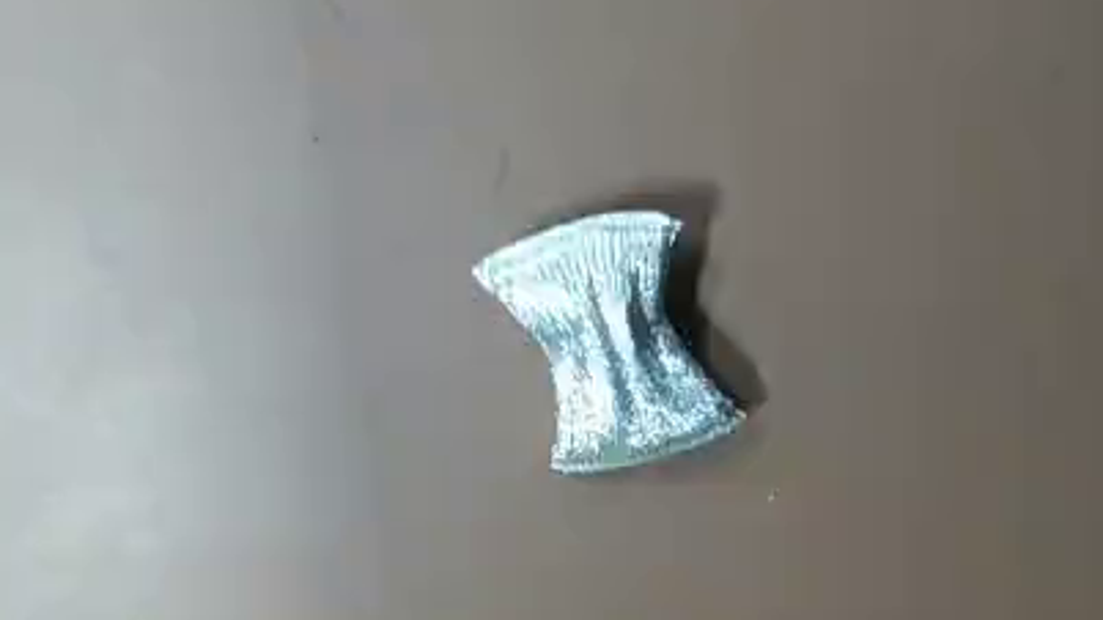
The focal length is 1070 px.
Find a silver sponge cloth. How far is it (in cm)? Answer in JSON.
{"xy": [607, 341], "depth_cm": 47.7}
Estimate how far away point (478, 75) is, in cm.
46.8
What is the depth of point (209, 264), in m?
0.50
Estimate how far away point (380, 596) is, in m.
0.54
